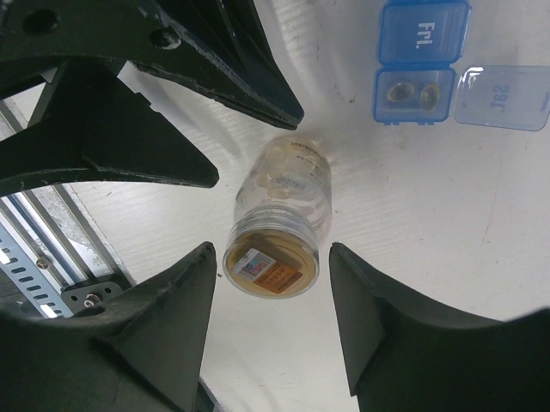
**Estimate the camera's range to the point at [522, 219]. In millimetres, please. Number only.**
216

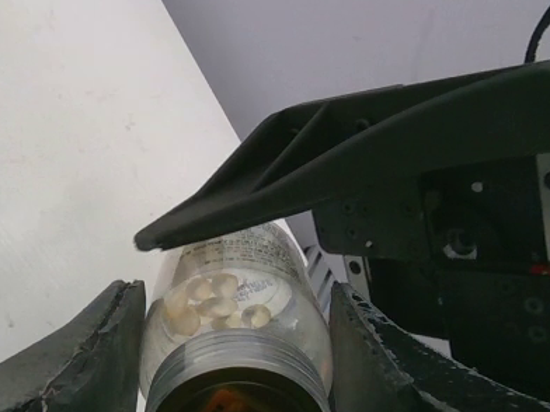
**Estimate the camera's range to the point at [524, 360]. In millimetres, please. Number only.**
178

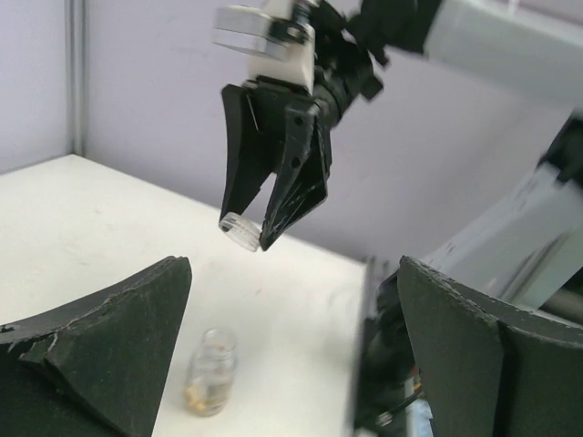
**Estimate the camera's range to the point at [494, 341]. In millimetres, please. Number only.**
76

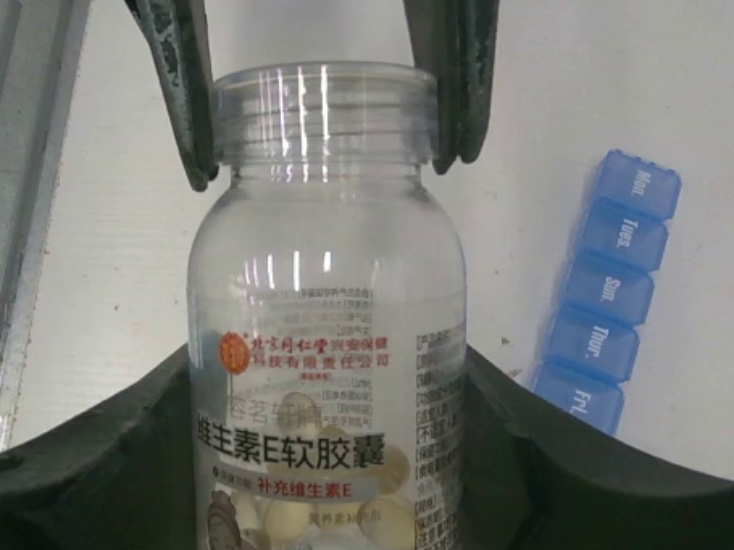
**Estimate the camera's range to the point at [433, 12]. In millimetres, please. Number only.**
113

